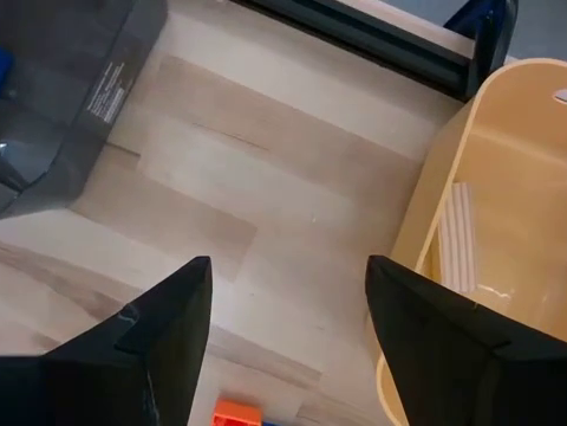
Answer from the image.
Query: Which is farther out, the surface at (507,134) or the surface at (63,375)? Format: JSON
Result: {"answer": "surface at (507,134)"}
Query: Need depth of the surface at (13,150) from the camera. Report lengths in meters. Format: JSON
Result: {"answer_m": 0.263}
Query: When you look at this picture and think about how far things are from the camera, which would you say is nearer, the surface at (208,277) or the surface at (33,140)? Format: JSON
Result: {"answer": "surface at (208,277)"}
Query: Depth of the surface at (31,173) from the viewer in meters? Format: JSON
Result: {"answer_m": 0.263}
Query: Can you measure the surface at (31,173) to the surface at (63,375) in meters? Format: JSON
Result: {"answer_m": 0.280}
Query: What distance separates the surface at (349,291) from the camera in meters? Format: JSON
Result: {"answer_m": 0.274}
